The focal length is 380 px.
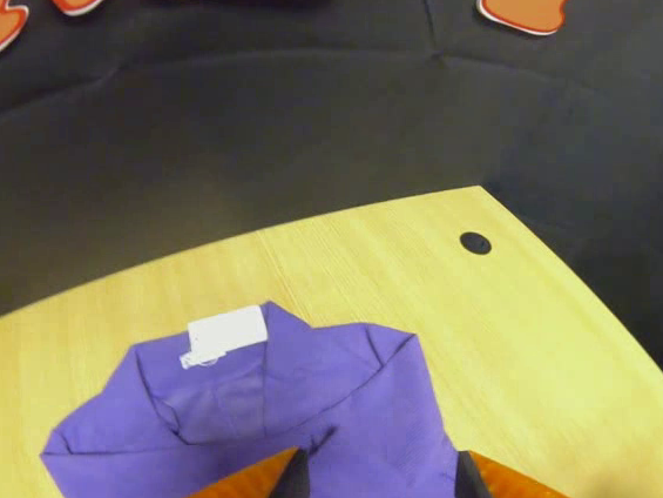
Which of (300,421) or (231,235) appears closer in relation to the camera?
(300,421)

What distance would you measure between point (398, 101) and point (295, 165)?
15.1 centimetres

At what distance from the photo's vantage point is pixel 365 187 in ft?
1.816

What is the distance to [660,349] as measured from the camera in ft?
2.537

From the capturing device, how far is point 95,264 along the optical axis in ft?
1.433

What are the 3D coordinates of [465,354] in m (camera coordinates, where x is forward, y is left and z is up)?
(0.434, -0.168, -0.148)

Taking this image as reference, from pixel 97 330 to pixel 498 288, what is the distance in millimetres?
578

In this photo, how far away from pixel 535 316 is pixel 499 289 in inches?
2.91

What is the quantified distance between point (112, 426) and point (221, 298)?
0.228m

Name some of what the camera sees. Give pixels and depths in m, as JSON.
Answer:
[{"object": "sleeve", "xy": [387, 433], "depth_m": 0.338}, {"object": "garment", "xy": [293, 433], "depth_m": 0.339}]

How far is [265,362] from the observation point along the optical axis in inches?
15.64

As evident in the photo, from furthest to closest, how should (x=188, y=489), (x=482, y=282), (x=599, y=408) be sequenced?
(x=482, y=282), (x=599, y=408), (x=188, y=489)

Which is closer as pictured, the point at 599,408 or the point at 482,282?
the point at 599,408

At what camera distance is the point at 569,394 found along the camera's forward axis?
38.6cm

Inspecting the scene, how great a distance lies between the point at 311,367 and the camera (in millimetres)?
399

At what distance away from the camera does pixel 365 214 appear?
0.629 meters

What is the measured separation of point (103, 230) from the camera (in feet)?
1.296

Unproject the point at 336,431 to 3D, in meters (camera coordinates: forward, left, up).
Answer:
(0.341, 0.000, -0.209)
